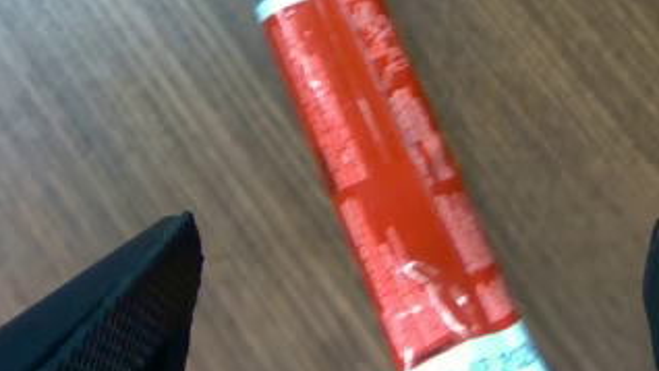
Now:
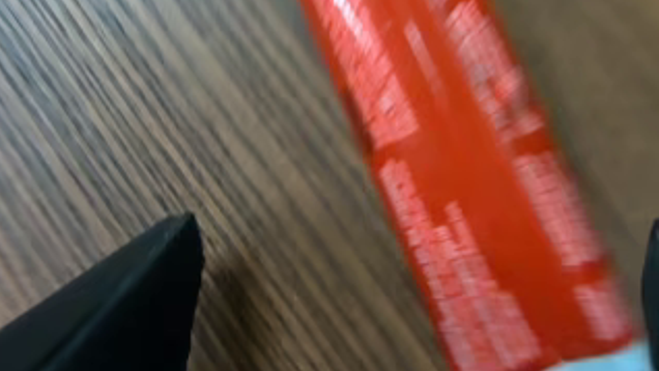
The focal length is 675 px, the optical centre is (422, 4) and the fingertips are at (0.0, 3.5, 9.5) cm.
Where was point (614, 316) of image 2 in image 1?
[502, 306]
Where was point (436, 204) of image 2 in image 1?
[380, 229]
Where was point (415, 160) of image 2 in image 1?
[365, 198]
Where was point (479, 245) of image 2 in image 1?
[409, 257]
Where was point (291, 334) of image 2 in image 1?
[278, 323]
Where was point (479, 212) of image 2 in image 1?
[410, 234]
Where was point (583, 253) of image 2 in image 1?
[479, 262]
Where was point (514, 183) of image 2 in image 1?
[434, 214]
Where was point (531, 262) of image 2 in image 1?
[445, 268]
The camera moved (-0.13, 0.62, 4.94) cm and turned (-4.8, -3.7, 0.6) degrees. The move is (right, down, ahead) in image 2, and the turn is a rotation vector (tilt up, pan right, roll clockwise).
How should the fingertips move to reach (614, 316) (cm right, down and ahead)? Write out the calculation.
Same point in image 1: (502, 306)
Lens distortion: small
Corrected for the turn = (502, 306) rotated by (4.8, 3.7, -0.6) degrees = (546, 242)
Parallax in y = 242 - 316 = -74 px
Pixels from centre = 242 - 4 = 238 px
Depth = (focal length × move down - pixels from centre × move ahead) / parallax = (675 × 0.62 - 238 × 4.94) / (-74) = (418.5 - 1175.72) / (-74) = -757.22 / (-74) = 10.2 cm
Right of the camera = (x - centre x) × depth / focal length = (614 - 422) × 10.2 / 675 = 2.9 cm
Down from the camera = (y - centre y) × depth / focal length = (316 - 4) × 10.2 / 675 = 4.7 cm
Offset = (right, down, depth) - fingertips = (2.9, 4.7, 10.2) - (0.0, 3.5, 9.5) = (2.9, 1.2, 0.7) cm
Would the fingertips close on that exact spot? maybe
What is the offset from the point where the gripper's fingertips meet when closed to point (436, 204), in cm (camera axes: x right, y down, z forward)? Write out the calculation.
Same point in image 1: (380, 229)
Lens distortion: small
Corrected for the turn = (380, 229) rotated by (4.8, 3.7, -0.6) degrees = (426, 168)
Parallax in y = 168 - 204 = -36 px
Pixels from centre = 168 - 4 = 164 px
Depth = (focal length × move down - pixels from centre × move ahead) / parallax = (675 × 0.62 - 164 × 4.94) / (-36) = (418.5 - 810.16) / (-36) = -391.66 / (-36) = 10.9 cm
Right of the camera = (x - centre x) × depth / focal length = (436 - 422) × 10.9 / 675 = 0.2 cm
Down from the camera = (y - centre y) × depth / focal length = (204 - 4) × 10.9 / 675 = 3.2 cm
Offset = (right, down, depth) - fingertips = (0.2, 3.2, 10.9) - (0.0, 3.5, 9.5) = (0.2, -0.3, 1.4) cm
Would the fingertips close on that exact spot? maybe
